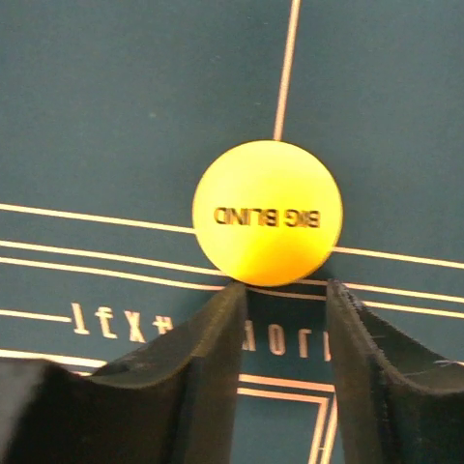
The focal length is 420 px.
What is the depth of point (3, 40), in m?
0.126
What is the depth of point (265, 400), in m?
0.165
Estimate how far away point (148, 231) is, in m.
0.144
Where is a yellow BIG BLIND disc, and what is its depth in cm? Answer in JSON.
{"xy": [266, 213], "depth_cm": 13.3}
